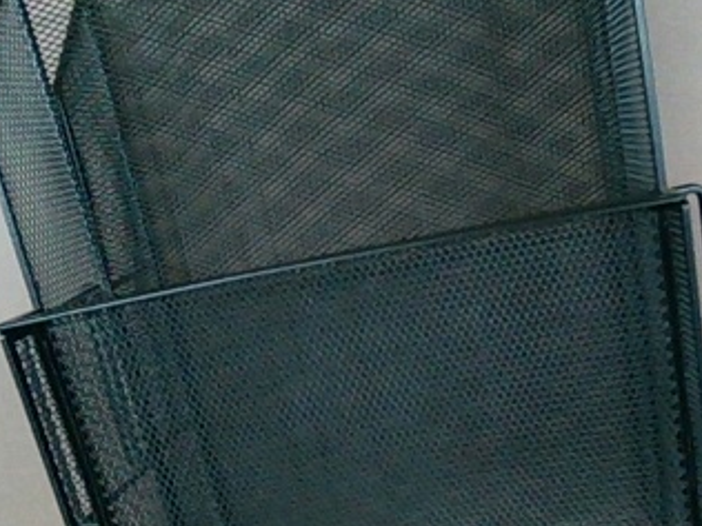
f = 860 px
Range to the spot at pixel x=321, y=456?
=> The depth of the spot at pixel x=321, y=456 is 46.6 centimetres.
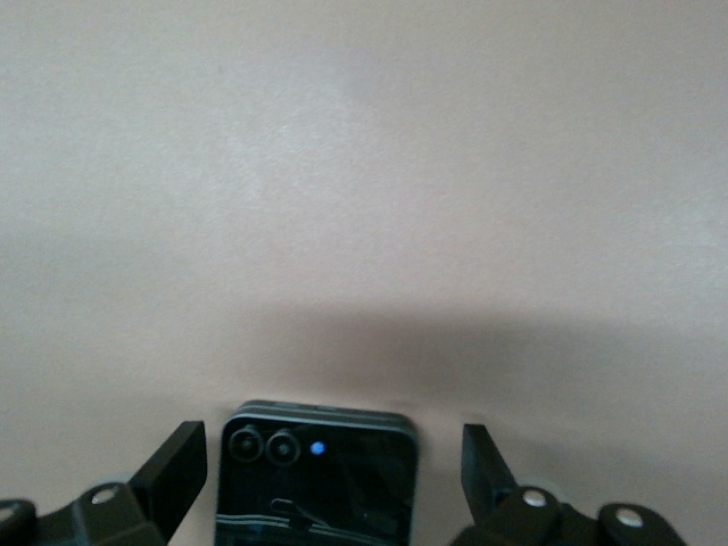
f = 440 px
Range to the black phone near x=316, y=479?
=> The depth of the black phone near x=316, y=479 is 15.7 centimetres.
